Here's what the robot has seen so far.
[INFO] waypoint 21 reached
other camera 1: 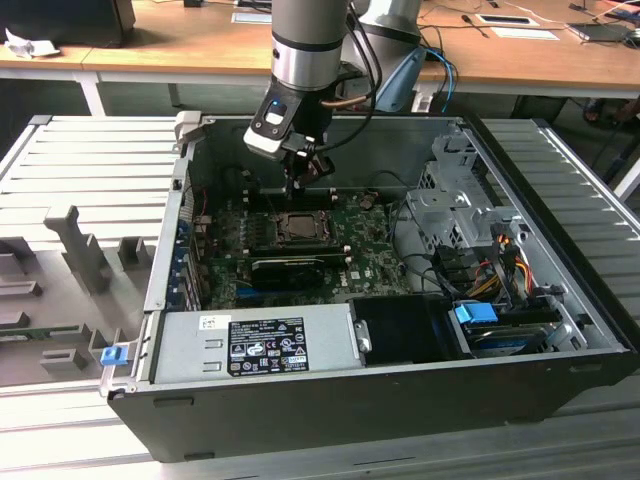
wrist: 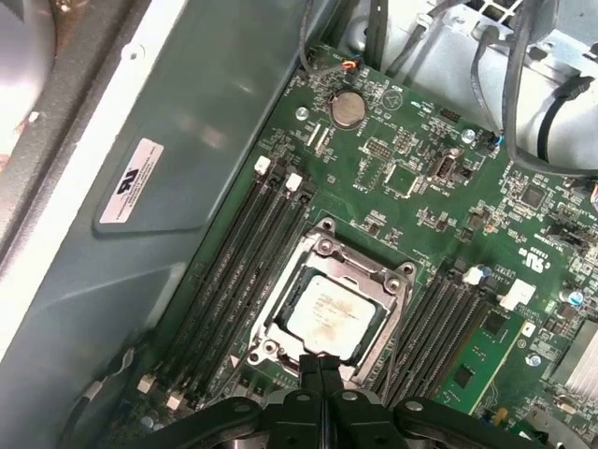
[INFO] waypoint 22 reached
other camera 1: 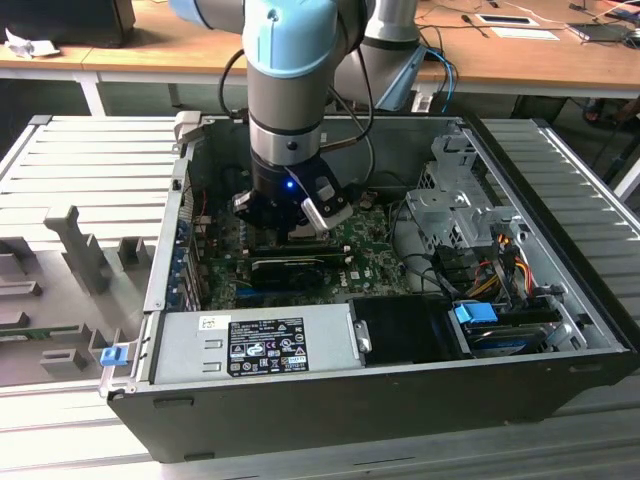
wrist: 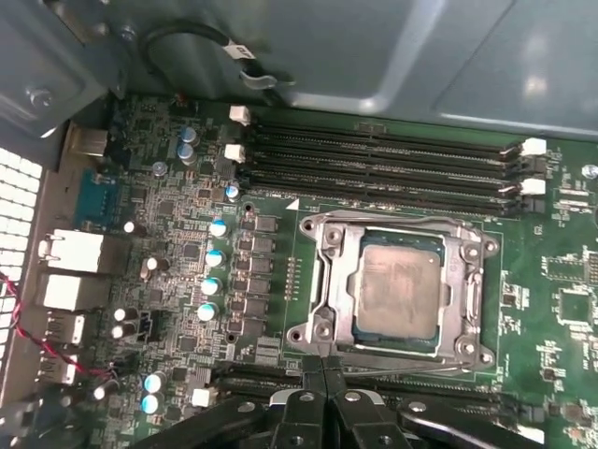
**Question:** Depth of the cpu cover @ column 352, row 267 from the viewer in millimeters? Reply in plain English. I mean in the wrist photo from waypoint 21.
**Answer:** Its depth is about 220 mm.

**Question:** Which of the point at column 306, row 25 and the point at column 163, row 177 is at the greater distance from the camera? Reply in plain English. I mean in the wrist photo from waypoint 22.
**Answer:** That's the point at column 163, row 177.

